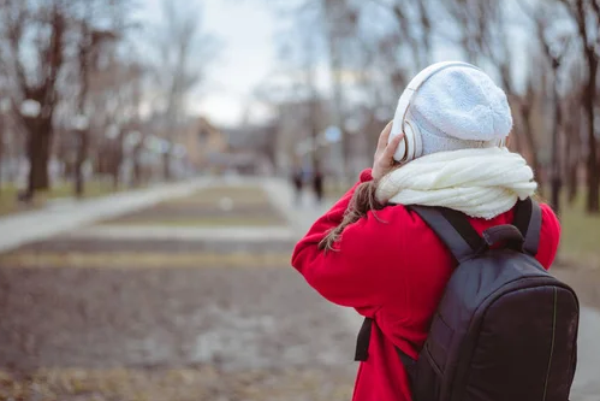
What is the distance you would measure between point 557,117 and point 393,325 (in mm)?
13148

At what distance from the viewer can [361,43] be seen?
1315 inches

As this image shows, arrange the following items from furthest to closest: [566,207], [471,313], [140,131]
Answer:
[140,131] → [566,207] → [471,313]

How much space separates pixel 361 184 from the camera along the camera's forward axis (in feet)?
6.99

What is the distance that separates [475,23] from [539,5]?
1.78 m

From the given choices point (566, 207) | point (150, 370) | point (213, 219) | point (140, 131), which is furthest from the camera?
point (140, 131)

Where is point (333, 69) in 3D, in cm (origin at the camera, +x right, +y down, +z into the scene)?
(195, -757, 4907)

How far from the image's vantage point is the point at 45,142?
38035mm

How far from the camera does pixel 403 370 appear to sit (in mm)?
2062

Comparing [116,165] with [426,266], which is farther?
[116,165]

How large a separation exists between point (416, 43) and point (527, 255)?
79.1ft

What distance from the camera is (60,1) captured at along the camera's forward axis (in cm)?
3068

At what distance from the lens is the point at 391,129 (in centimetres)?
210

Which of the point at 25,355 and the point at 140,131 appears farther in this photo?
the point at 140,131

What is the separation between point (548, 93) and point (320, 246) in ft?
152

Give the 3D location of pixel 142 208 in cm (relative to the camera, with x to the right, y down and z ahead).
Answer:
(-630, 34, 3402)

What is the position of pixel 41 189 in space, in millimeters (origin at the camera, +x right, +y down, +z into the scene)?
(-11623, -485, 38294)

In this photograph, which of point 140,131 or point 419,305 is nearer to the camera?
point 419,305

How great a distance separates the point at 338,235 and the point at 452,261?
274 millimetres

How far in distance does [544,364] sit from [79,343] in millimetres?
6154

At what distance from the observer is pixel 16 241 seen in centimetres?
1767

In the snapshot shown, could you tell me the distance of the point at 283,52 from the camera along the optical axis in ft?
105

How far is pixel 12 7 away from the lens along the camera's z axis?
30.4 meters
